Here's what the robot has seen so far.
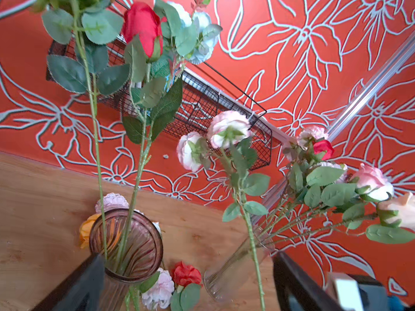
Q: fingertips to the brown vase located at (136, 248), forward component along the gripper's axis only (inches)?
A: 5.3 inches
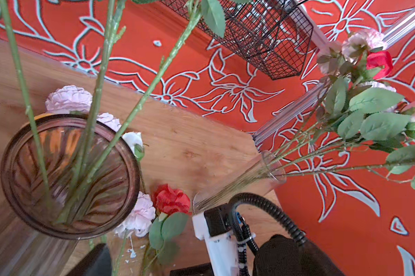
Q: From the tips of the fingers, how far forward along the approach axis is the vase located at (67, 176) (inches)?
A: 4.3 inches
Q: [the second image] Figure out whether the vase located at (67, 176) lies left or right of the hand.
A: left
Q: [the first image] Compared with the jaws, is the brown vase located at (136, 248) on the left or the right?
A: left
